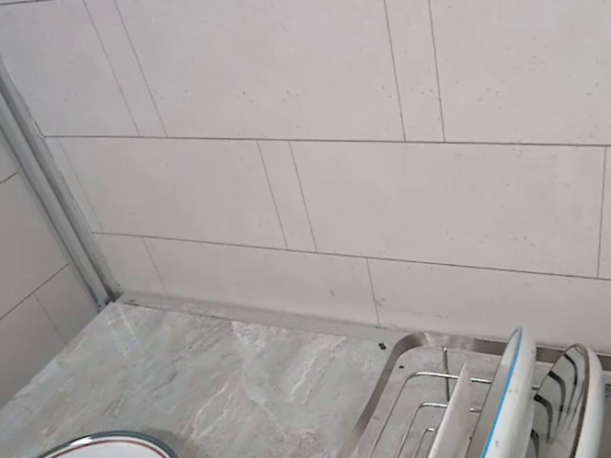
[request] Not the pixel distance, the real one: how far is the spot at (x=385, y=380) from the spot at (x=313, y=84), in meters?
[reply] 0.259 meters.
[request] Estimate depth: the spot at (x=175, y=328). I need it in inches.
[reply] 30.2 inches.
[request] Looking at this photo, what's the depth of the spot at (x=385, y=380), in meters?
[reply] 0.537 meters.
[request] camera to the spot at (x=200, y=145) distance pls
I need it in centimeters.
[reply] 69.7 centimeters.
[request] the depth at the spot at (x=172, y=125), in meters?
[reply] 0.698 meters.
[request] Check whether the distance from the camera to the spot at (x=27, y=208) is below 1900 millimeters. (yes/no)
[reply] Yes.
